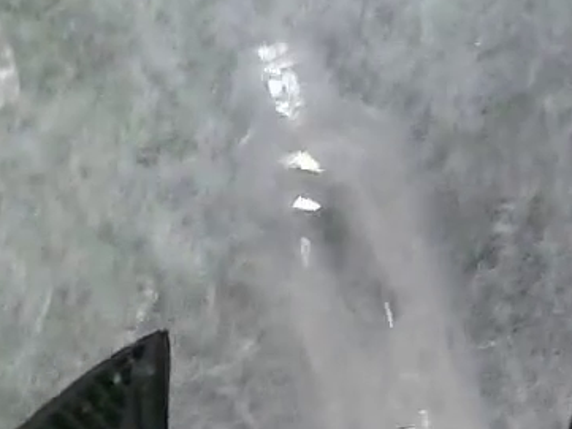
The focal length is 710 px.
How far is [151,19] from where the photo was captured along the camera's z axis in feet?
0.551

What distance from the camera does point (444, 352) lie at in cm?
19.7

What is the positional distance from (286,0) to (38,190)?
0.245 feet

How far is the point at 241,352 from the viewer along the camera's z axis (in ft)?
0.611

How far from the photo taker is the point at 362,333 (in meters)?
0.191

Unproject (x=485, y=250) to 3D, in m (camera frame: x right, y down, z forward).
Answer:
(0.053, 0.010, 0.194)

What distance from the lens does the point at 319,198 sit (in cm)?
18.3

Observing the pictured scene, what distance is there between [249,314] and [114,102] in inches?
2.49

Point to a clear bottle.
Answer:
(357, 277)

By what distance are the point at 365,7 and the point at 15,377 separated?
12.7 centimetres

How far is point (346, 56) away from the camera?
178 mm

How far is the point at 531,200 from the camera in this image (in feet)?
0.636

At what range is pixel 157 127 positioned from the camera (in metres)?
0.172

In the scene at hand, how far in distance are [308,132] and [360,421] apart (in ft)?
0.266

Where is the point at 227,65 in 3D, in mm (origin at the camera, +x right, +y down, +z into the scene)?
(-14, -36, 173)
